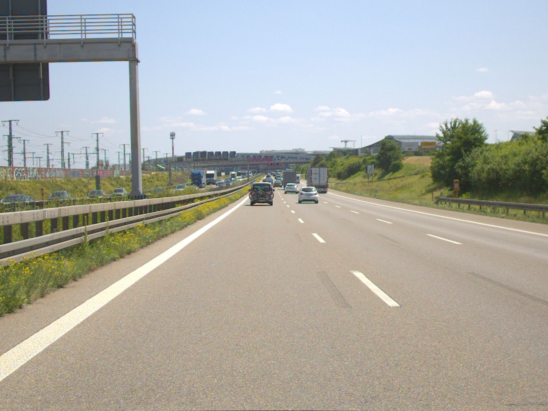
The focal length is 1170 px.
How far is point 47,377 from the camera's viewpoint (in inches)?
374

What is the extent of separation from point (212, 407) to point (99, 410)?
81 centimetres

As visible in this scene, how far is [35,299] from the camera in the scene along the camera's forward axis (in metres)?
14.7

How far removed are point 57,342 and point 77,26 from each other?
125 ft

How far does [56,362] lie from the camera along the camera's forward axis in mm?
10341

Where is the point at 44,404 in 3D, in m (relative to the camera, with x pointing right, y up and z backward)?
(-1.63, -1.40, -8.34)

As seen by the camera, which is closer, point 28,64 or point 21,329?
point 21,329

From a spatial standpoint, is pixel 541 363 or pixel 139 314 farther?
pixel 139 314

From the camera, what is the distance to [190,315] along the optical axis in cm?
1416

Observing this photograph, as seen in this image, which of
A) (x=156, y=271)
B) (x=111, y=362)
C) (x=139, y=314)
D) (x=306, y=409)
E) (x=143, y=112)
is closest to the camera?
(x=306, y=409)

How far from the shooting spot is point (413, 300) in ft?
53.8

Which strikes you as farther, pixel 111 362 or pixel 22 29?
pixel 22 29

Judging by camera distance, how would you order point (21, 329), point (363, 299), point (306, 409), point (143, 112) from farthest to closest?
point (143, 112)
point (363, 299)
point (21, 329)
point (306, 409)

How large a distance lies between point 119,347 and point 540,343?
4236mm

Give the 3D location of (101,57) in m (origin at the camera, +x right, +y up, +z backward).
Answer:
(-7.00, 5.98, -47.53)

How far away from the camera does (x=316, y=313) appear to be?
47.7 feet

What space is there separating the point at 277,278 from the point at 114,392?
1108 centimetres

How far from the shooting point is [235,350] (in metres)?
11.2

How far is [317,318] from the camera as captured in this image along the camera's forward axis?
14.0 meters

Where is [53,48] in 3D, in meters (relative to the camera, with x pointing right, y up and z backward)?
(-8.93, 6.33, -47.55)

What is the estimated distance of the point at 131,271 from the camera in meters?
21.2

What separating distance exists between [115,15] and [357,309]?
34329 millimetres

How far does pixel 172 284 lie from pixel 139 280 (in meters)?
0.93
